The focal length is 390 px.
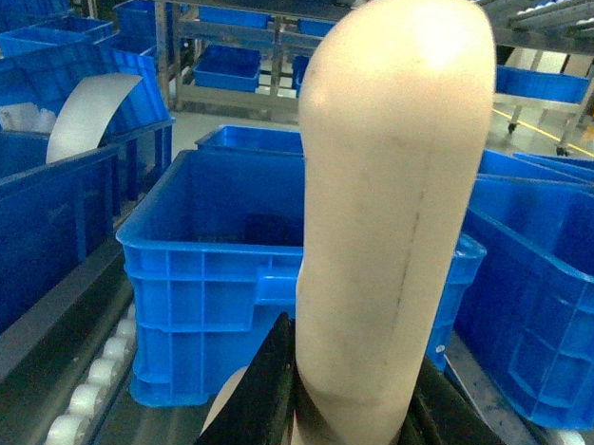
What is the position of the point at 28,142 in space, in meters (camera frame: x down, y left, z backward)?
(-0.134, 0.451, -0.658)

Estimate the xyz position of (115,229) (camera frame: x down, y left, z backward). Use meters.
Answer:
(0.012, 0.310, -0.663)

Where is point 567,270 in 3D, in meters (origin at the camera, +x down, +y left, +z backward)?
(0.044, -0.242, -0.336)

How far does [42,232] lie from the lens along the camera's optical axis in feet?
1.552

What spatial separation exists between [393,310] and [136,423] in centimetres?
39.9

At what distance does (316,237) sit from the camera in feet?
0.207

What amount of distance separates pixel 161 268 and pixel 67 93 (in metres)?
0.553

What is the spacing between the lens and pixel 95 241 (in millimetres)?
594

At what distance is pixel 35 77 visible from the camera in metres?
0.671

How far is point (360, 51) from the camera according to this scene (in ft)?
0.196

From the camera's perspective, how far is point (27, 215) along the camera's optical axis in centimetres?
43.5

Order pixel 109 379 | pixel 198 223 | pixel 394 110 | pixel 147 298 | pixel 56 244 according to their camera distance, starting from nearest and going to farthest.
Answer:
pixel 394 110 → pixel 147 298 → pixel 109 379 → pixel 56 244 → pixel 198 223

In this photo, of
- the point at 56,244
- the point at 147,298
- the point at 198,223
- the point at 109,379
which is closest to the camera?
the point at 147,298

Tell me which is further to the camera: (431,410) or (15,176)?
(15,176)

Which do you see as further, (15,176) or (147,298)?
(15,176)

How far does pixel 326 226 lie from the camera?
61mm

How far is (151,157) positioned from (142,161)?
0.062 metres

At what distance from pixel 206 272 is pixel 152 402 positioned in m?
0.148

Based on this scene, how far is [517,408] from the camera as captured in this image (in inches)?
15.23

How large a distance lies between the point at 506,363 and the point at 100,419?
1.366 ft

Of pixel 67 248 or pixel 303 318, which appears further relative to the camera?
pixel 67 248

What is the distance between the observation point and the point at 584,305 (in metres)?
0.327

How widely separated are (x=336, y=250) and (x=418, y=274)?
0.044 ft
